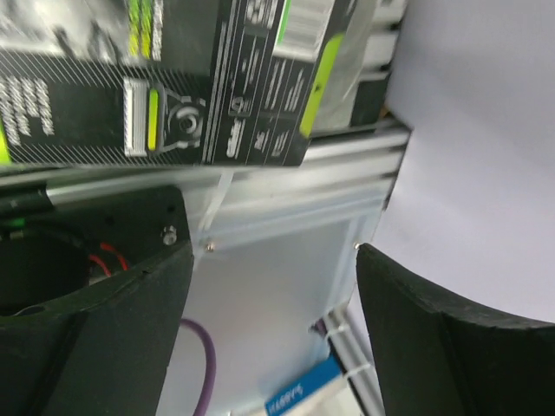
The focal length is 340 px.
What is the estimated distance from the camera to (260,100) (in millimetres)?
161

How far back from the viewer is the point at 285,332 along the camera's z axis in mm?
467

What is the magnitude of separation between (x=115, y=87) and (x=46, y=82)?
0.076 ft

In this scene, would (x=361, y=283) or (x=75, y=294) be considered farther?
(x=361, y=283)

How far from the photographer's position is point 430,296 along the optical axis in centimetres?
8.5

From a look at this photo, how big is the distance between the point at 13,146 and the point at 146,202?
102 mm

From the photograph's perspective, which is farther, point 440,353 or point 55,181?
point 55,181

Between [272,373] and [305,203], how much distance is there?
1.218 feet

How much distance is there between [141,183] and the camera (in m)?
0.225

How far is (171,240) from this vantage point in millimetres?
262

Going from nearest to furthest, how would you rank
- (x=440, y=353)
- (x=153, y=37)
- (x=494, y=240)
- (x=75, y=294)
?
(x=440, y=353)
(x=75, y=294)
(x=153, y=37)
(x=494, y=240)

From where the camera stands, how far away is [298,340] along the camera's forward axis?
1.638 ft

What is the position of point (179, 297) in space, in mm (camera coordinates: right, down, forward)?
(-41, 36, 132)

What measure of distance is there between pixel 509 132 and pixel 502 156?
1.6 cm

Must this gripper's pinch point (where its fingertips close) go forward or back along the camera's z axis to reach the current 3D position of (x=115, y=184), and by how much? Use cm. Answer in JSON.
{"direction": "forward", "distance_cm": 7.0}

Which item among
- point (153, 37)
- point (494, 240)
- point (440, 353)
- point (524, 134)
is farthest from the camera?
point (494, 240)

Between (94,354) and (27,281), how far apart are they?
0.137m

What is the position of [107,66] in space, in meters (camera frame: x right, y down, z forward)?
(-0.067, -0.053, 0.127)

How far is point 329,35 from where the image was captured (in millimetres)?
151

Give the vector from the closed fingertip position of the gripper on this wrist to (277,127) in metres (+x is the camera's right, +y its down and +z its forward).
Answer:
(0.002, -0.058, 0.025)

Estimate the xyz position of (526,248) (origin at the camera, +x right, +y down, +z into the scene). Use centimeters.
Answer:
(15.5, 2.7, 21.6)

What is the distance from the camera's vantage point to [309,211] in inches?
12.27

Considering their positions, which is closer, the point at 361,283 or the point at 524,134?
the point at 361,283

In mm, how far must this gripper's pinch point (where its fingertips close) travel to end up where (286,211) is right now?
151

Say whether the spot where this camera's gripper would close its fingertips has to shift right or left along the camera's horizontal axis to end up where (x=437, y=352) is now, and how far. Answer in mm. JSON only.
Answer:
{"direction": "right", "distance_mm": 36}

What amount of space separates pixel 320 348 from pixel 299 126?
0.467 m

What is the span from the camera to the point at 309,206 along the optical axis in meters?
0.307
